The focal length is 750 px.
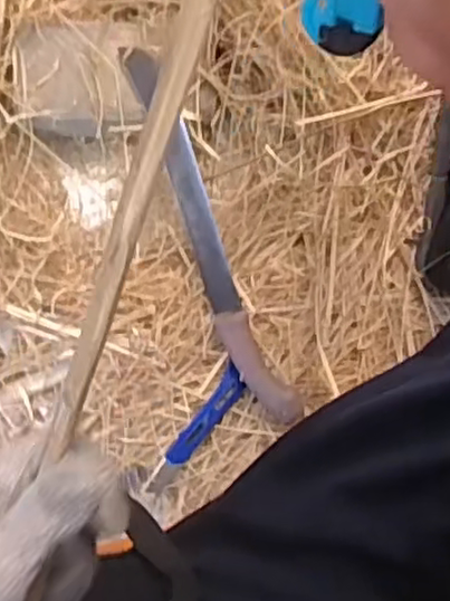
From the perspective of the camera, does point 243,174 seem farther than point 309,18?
Yes

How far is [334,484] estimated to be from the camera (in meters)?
0.440

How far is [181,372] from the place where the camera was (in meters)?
0.800

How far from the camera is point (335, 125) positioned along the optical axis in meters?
0.794

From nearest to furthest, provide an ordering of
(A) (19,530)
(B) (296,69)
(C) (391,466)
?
(A) (19,530) < (C) (391,466) < (B) (296,69)

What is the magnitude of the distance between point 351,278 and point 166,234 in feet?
0.672

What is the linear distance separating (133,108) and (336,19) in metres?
0.525

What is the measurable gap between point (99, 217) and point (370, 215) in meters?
0.293

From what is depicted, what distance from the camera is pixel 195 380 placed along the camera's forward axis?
0.801m

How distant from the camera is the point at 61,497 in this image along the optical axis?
0.940 ft

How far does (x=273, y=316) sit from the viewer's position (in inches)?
32.29

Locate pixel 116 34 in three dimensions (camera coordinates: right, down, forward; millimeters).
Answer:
(-112, -273, 810)

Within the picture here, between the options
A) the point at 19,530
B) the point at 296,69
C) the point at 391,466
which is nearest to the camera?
the point at 19,530

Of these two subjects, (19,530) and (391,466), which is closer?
(19,530)

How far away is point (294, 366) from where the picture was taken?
81.0 centimetres

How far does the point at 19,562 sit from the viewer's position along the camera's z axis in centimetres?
28.9

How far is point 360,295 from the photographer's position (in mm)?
822

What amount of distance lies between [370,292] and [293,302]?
0.086 m

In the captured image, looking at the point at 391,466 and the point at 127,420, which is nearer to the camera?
the point at 391,466

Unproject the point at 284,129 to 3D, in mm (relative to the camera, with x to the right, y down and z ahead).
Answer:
(62, -176, 798)

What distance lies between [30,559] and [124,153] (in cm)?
58.8

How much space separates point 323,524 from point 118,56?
54.9cm

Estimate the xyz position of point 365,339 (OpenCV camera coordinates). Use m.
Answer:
(0.156, 0.043, 0.826)
